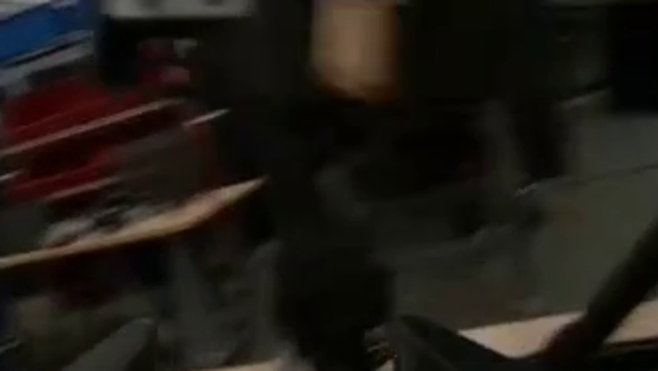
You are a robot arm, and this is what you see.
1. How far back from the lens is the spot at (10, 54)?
3321 mm
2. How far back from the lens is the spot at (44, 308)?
3362 mm
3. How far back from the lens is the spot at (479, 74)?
157 mm
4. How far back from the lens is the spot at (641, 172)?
4027 mm
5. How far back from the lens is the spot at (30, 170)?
3398 mm
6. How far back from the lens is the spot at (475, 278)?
3023 mm
